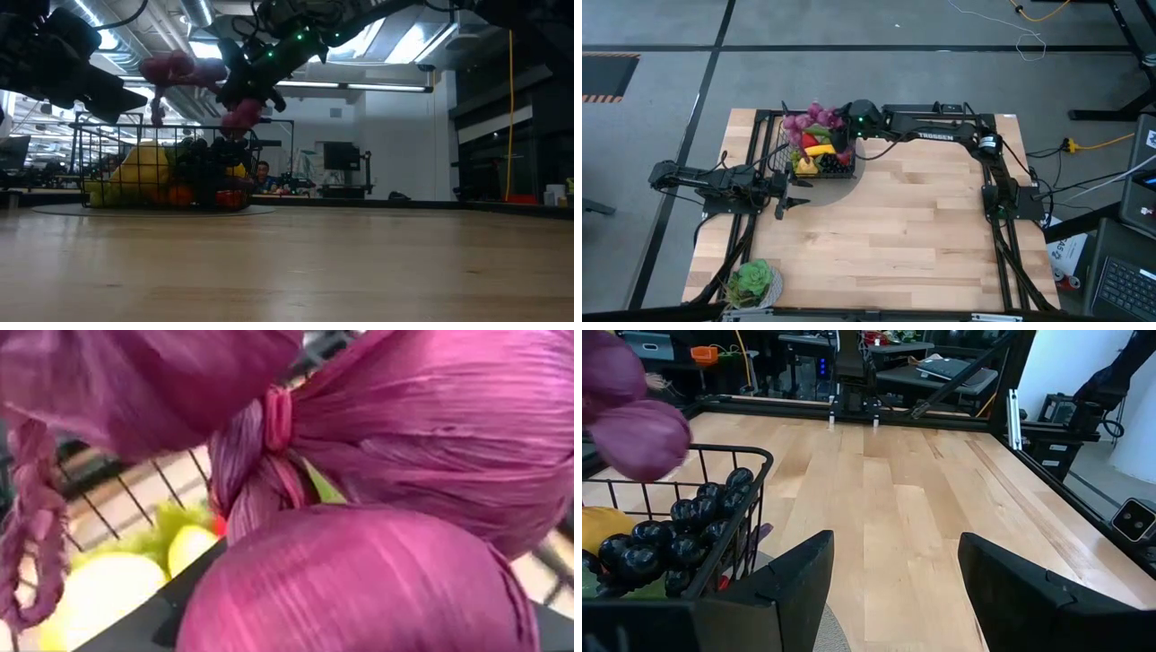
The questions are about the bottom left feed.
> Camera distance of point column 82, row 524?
About 39.0 centimetres.
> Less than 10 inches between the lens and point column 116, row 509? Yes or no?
No
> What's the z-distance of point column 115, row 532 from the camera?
It's about 37.5 centimetres away.
